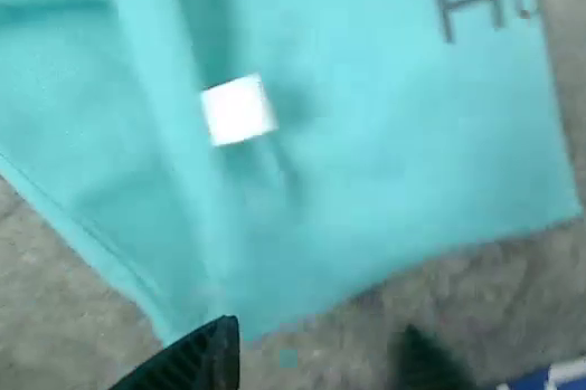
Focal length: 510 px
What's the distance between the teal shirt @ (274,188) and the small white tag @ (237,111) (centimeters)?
3.1 cm
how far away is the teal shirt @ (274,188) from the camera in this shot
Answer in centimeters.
18.2 cm
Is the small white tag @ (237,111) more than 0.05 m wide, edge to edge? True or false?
false
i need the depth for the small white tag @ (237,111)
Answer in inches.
6.6 in
